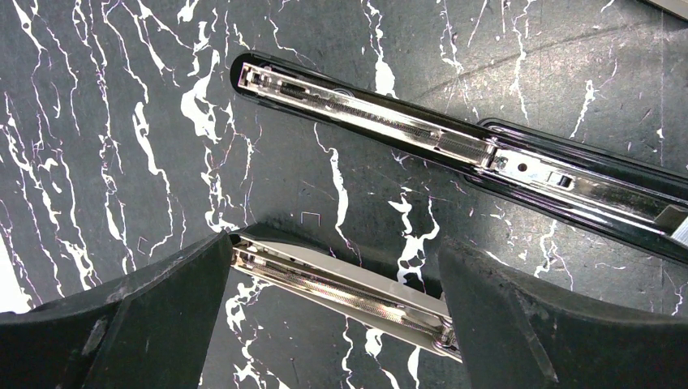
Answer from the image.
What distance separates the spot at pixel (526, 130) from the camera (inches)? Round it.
Maybe 7 in.
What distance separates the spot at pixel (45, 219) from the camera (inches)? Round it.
Maybe 12 in.
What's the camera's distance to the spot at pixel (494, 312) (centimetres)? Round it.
That's 10 cm.
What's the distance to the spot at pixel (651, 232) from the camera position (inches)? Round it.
Close to 7 in.
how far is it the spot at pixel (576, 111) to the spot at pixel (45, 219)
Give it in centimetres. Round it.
Somewhere around 41 cm.
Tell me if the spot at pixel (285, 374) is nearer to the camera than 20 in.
Yes.
